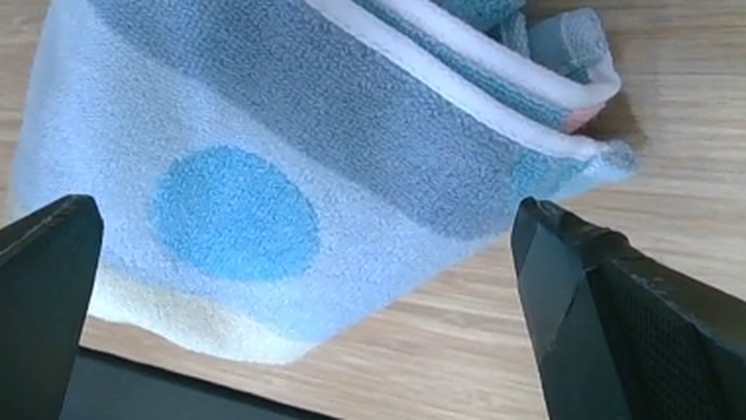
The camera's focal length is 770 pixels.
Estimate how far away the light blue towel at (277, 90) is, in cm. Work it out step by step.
Actual size ≈ 13.6 cm
Opposite edges: (48, 20), (591, 187)
Apparent size = √((591 - 48)² + (187 - 20)²) = 568 px
Depth = focal length × actual size / apparent size = 770 × 13.6 / 568 = 18.4 cm
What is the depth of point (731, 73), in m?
0.173
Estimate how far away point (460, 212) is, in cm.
17.8
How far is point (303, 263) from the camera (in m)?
0.198
